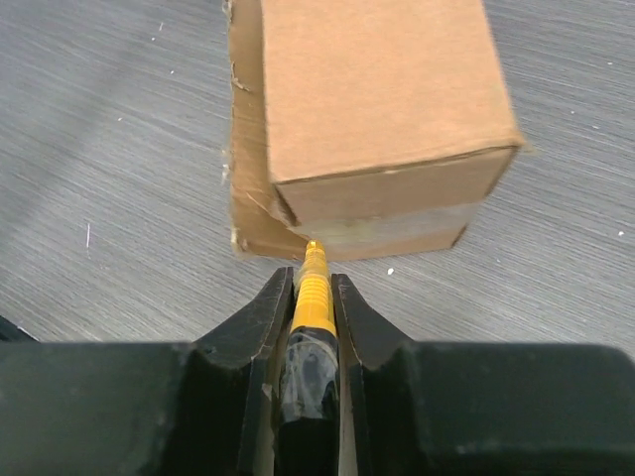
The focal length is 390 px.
The real-world distance between point (248, 265) and point (536, 306) is approximately 9 inches.
In camera coordinates, point (248, 265) has a depth of 13 inches.
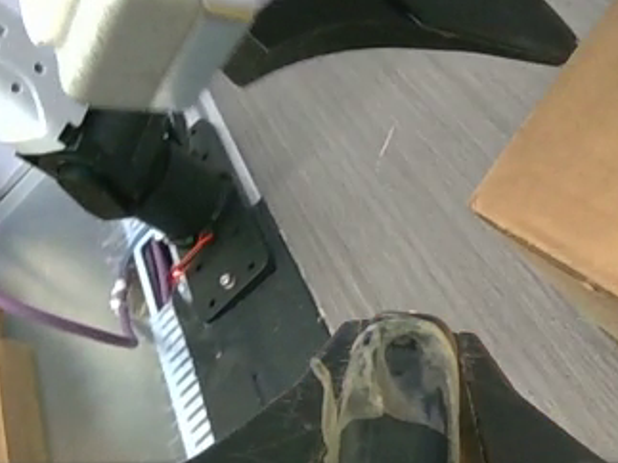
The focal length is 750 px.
The real-world distance between point (41, 282) and point (345, 41) is approximately 23 inches.
In camera coordinates, point (125, 18) has a depth of 5 inches.
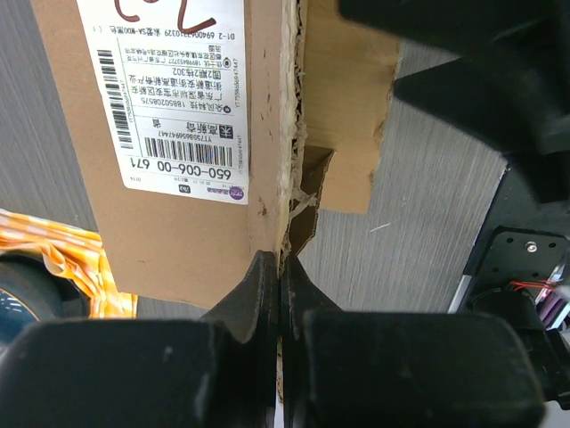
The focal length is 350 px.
The real-world distance between point (531, 273) and point (192, 73) is approximately 16 inches.
In camera coordinates, point (447, 281) has a depth of 16 inches.
